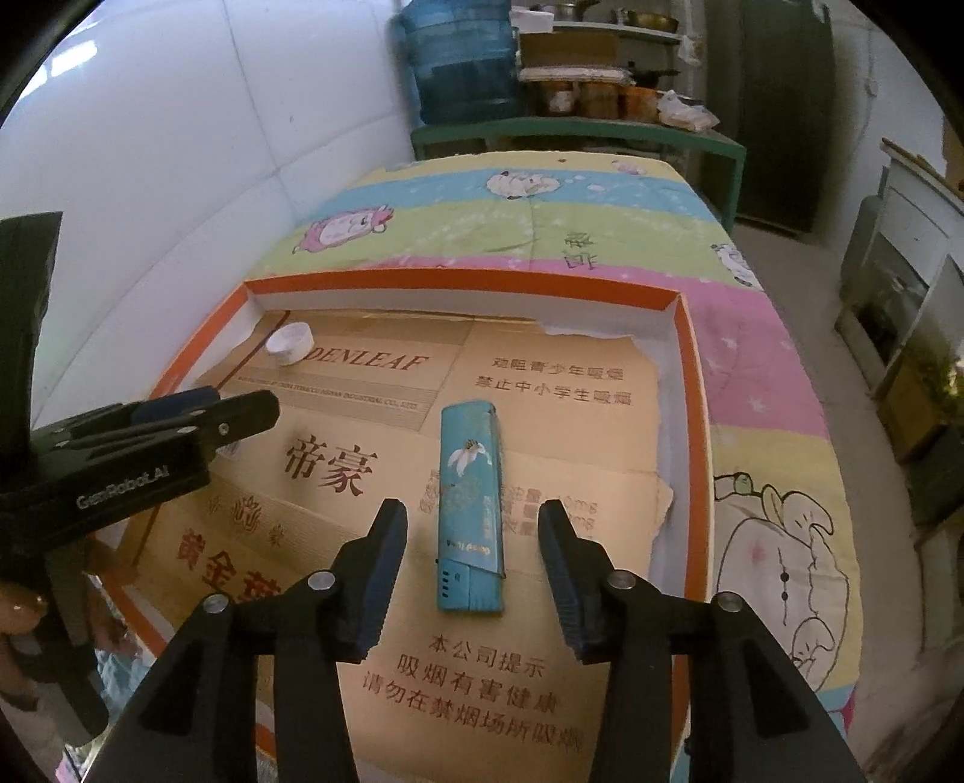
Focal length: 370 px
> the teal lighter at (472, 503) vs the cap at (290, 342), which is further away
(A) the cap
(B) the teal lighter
A
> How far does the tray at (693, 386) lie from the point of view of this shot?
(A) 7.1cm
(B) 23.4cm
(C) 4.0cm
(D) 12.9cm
D
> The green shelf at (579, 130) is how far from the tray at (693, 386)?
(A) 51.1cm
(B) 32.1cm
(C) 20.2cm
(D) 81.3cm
D
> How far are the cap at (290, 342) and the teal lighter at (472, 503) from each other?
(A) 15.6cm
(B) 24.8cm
A
